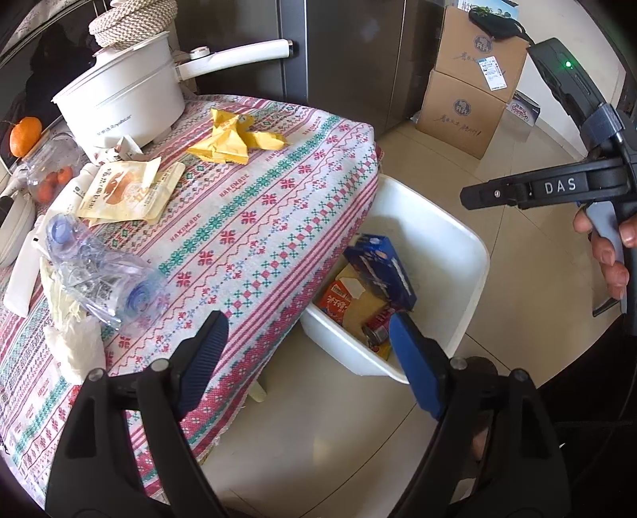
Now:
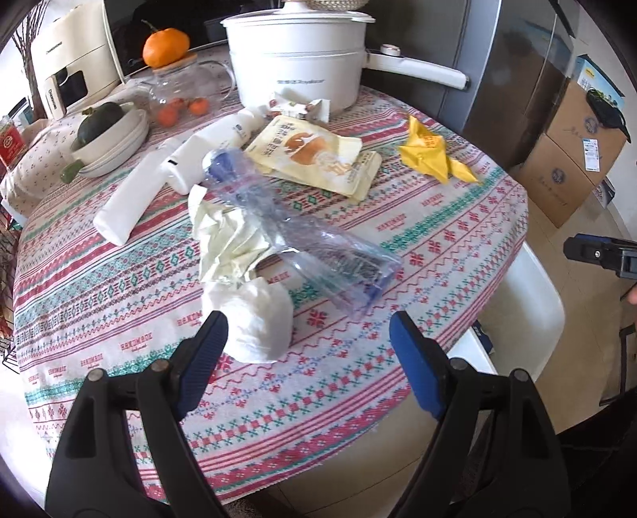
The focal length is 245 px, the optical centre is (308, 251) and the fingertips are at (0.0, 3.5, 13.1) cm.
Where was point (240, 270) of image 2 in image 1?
[74, 313]
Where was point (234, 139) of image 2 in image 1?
[75, 200]
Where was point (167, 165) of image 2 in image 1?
[34, 243]
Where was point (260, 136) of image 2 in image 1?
[89, 190]
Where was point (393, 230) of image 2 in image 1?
[185, 235]
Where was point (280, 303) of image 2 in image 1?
[82, 334]
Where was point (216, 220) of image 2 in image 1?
[53, 279]
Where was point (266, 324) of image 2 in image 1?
[72, 352]
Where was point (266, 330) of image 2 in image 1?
[73, 357]
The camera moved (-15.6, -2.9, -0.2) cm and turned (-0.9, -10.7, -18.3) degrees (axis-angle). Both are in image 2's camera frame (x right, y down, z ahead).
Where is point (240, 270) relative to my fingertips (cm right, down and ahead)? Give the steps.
Match in image 1: (74, 313)
Lens distortion: too large to triangulate
Estimated depth: about 20.0 cm
Right of the camera: about -5.7 cm
Down from the camera: about 1.6 cm
Offset = (right, down, depth) - fingertips = (-5.7, 1.6, 20.0) - (0.0, 3.5, 13.1) = (-5.7, -1.9, 6.9) cm
Would the fingertips close on that exact spot? no
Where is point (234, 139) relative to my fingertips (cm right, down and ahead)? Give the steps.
Match in image 1: (75, 200)
Lens distortion: too large to triangulate
Estimated depth: about 28.6 cm
Right of the camera: about -9.7 cm
Down from the camera: about -14.6 cm
Offset = (right, down, depth) - fingertips = (-9.7, -14.6, 28.6) - (0.0, 3.5, 13.1) = (-9.7, -18.1, 15.5) cm
Would the fingertips close on that exact spot? no
